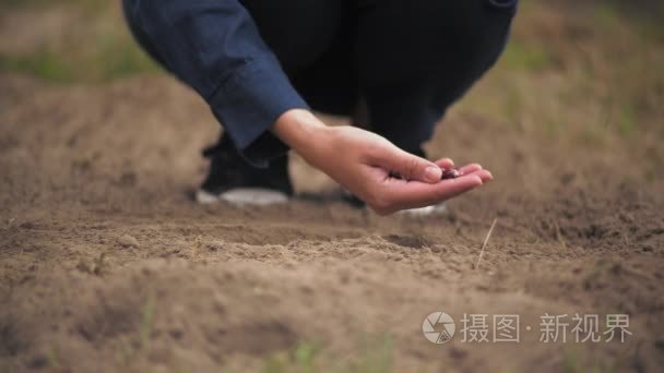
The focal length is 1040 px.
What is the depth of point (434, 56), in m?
1.43
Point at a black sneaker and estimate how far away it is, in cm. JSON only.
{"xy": [242, 179], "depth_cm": 158.2}
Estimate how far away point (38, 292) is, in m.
1.07
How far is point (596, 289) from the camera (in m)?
1.08
